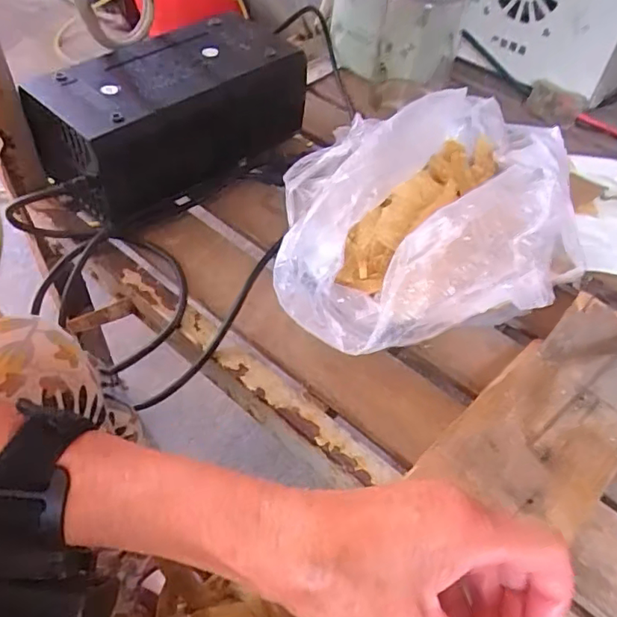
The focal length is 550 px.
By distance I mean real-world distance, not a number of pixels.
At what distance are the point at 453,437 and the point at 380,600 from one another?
149 millimetres

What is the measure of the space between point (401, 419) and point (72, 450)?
208 millimetres

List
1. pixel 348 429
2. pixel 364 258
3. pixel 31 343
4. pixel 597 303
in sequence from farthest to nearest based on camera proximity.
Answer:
pixel 364 258 → pixel 348 429 → pixel 597 303 → pixel 31 343

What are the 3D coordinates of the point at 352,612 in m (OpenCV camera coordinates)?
(0.015, 0.105, 0.191)

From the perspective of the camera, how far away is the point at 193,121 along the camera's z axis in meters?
0.417

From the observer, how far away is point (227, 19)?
1.633 ft

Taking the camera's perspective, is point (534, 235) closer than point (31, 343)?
No

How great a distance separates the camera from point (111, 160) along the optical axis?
0.406 m

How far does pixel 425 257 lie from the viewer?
361 mm

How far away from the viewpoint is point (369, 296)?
38.7 cm

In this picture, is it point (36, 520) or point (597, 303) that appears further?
point (597, 303)

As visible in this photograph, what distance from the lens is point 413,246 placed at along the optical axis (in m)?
0.370

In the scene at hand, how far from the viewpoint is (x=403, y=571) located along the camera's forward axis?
0.195 metres

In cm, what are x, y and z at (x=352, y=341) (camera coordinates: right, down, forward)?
(2.9, 2.2, 35.8)

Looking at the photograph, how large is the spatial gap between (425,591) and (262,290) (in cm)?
26.6

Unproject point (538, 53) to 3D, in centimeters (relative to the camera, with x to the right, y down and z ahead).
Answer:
(23.6, -26.2, 56.7)

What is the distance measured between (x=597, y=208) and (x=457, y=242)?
0.698 feet

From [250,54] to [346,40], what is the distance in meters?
0.178

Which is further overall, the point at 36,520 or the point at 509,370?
the point at 509,370

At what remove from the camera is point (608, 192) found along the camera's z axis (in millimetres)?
503

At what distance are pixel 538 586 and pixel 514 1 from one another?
554 millimetres

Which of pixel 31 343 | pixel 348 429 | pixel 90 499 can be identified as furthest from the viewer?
pixel 348 429

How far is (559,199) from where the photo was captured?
1.174 feet
